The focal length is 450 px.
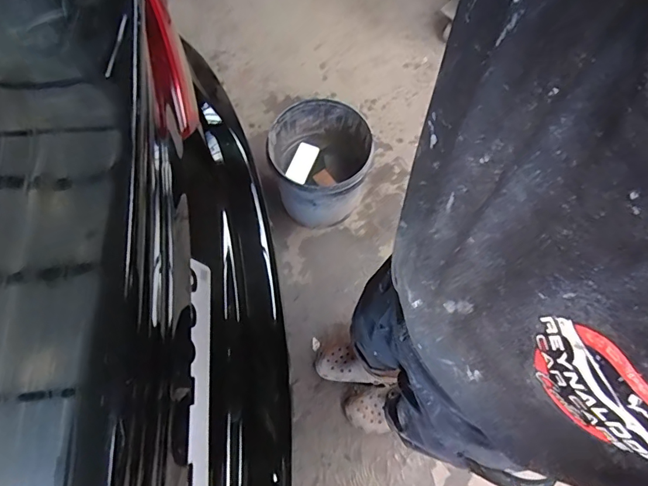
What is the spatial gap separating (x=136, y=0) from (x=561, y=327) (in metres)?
0.314

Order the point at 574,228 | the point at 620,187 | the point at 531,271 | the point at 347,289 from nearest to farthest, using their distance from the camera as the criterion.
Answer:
the point at 620,187, the point at 574,228, the point at 531,271, the point at 347,289

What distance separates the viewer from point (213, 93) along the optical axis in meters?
0.796

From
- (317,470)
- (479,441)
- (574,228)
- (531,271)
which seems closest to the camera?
(574,228)

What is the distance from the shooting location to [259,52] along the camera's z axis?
177.3 cm

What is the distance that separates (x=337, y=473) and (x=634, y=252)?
1.215 meters

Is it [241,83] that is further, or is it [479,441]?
[241,83]

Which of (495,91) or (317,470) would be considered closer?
(495,91)

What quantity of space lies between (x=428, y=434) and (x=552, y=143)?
0.513 metres

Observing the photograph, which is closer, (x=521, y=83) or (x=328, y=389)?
(x=521, y=83)

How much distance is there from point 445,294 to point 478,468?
21.8cm

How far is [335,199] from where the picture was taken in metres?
1.280

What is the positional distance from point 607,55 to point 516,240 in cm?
10.8

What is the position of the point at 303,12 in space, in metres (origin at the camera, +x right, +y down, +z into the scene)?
(-0.082, -0.940, 1.854)

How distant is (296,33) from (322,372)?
1.331 m

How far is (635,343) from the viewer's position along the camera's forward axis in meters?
0.198

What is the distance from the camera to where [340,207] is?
1402 millimetres

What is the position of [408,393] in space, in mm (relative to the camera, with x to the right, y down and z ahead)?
(129, 231, 696)

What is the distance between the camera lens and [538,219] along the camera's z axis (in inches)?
9.77

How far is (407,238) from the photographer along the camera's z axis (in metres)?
0.410

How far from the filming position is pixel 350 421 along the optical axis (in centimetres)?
124.8

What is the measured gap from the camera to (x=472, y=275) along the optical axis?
30.9cm

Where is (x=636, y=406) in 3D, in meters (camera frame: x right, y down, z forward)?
(0.145, 0.076, 0.211)
